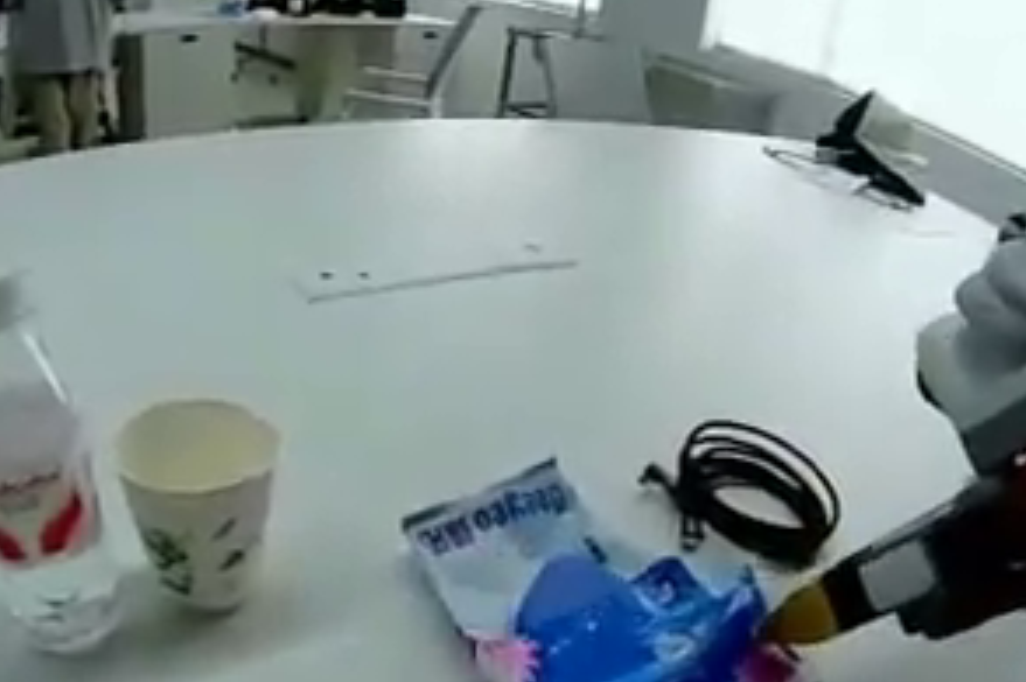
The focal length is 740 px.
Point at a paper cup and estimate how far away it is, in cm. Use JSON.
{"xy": [197, 501], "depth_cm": 27.9}
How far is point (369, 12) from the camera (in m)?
3.368
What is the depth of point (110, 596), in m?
0.299
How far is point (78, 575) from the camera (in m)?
0.272
